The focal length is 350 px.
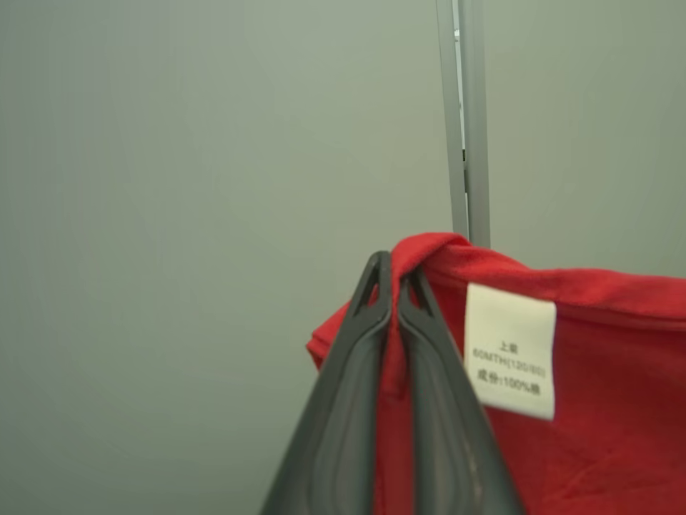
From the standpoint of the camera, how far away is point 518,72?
432 millimetres

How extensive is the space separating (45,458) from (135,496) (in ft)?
0.398

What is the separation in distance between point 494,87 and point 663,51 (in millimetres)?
275

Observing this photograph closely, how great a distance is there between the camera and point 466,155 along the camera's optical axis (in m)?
0.453

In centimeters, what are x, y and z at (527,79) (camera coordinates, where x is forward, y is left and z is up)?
(43.5, -24.6, 23.7)

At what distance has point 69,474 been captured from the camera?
18.51 inches

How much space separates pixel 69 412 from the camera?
463mm

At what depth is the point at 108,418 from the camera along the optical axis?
467mm

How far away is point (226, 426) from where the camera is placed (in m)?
0.497

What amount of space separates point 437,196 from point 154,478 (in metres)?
0.530

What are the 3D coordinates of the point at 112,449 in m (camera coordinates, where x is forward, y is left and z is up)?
(0.472, 0.293, -0.245)

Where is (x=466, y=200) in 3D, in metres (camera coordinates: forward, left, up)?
(0.467, -0.171, 0.078)

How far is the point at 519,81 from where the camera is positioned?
17.10 inches

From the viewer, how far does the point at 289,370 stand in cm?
50.4

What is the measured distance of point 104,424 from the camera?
1.535ft
